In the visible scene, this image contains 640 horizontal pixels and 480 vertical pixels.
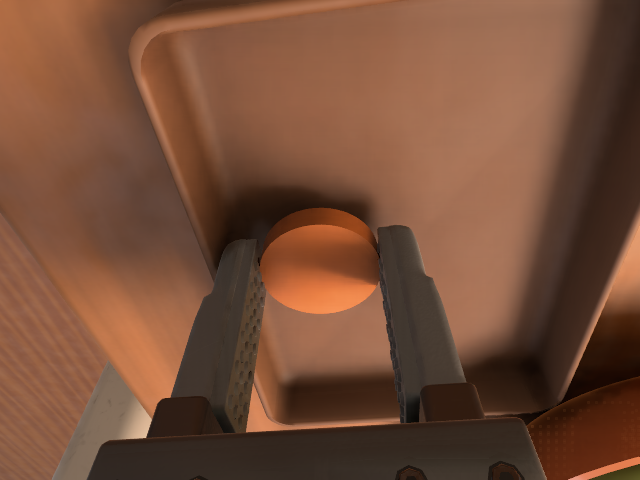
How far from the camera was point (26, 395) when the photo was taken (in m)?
1.536

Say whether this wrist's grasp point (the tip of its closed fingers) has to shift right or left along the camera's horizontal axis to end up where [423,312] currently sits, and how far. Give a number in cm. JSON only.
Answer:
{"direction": "right", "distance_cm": 2.3}

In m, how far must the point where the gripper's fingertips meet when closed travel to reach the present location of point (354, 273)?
0.013

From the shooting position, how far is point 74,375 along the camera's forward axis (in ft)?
4.771

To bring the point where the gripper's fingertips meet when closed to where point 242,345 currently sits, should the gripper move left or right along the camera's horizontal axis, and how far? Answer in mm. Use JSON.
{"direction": "left", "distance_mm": 19}

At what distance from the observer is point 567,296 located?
14.9 cm

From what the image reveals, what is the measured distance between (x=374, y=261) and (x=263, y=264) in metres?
0.032

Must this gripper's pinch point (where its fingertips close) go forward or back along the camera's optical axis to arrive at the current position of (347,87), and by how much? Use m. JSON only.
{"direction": "back", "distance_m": 0.019}

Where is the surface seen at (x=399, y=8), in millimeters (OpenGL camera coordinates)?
(19, 55, -99)

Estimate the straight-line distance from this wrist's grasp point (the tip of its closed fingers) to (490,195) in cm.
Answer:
5.7

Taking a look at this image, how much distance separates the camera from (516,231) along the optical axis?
141mm

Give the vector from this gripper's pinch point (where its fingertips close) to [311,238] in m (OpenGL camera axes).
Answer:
(-0.002, 0.004, 0.014)

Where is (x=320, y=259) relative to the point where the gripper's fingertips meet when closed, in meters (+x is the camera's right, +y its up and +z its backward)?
(0.000, -0.002, 0.009)

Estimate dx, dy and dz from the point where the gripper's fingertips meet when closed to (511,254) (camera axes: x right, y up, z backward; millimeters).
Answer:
(67, -1, -17)

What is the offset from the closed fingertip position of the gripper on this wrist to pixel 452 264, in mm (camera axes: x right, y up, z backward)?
(47, -5, -20)

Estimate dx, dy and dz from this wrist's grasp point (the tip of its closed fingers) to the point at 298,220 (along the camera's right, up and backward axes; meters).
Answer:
(-0.006, 0.009, 0.014)

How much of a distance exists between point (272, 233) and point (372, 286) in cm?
3.5

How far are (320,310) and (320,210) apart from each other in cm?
3.5

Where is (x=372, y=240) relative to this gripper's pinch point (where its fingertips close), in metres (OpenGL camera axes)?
(0.015, 0.004, 0.009)

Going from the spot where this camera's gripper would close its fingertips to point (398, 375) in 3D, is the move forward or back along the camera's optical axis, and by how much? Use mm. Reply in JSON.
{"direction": "back", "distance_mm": 43}
